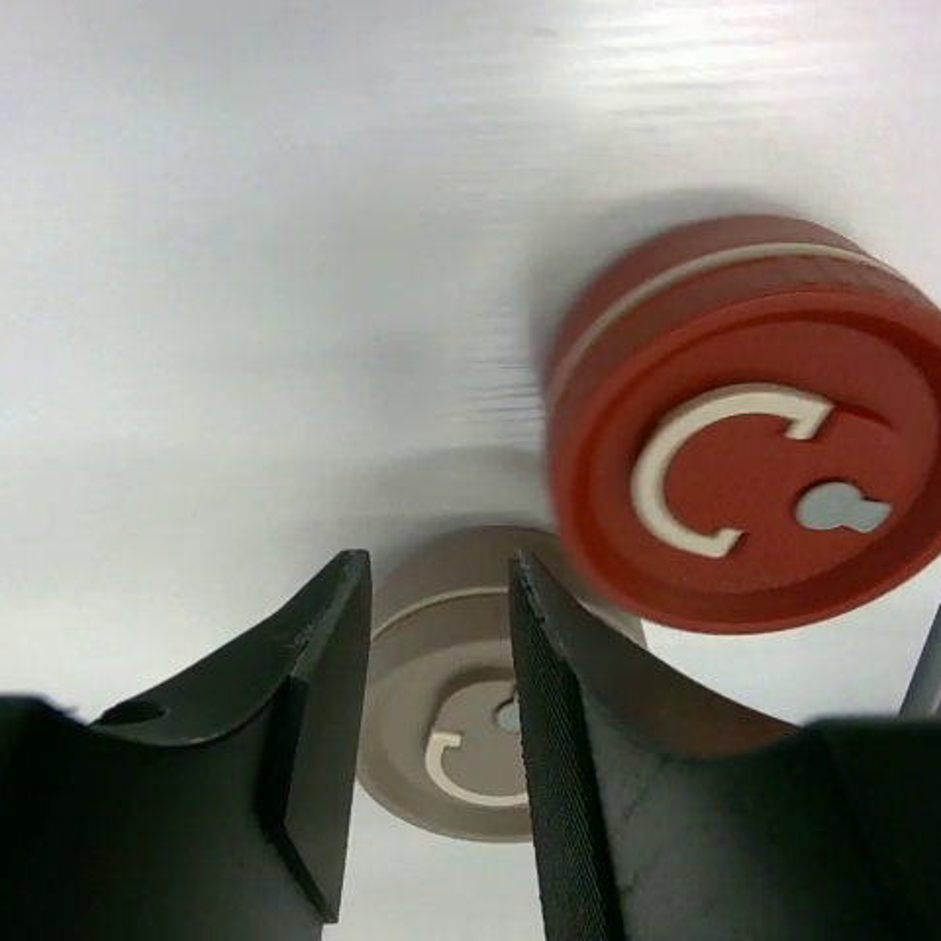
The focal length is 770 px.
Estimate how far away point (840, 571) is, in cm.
22.7
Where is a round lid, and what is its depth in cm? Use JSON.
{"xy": [775, 422], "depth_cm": 19.6}
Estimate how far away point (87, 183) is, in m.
0.236
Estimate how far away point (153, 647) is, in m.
0.354
